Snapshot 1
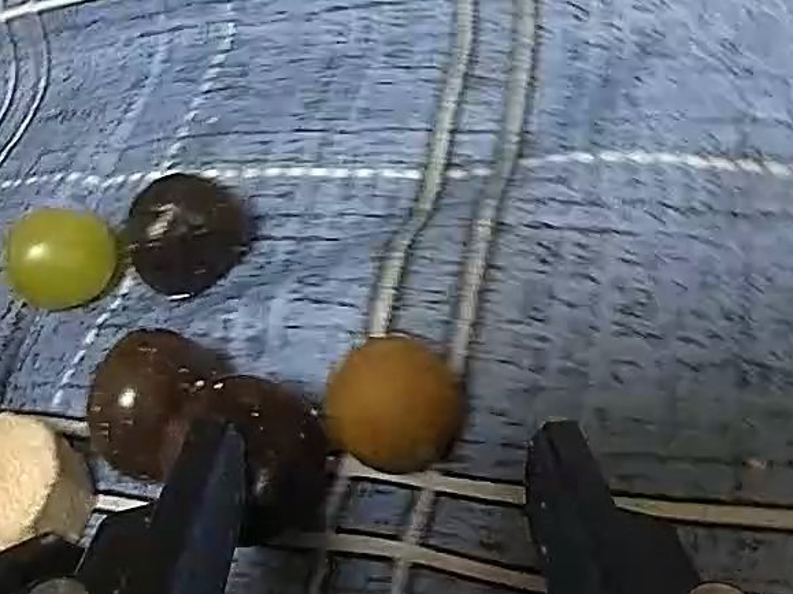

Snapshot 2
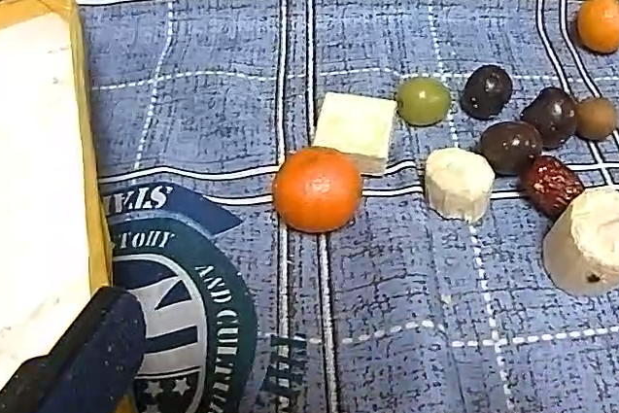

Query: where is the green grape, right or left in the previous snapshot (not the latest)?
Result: left
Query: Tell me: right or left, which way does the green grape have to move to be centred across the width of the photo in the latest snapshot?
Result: left
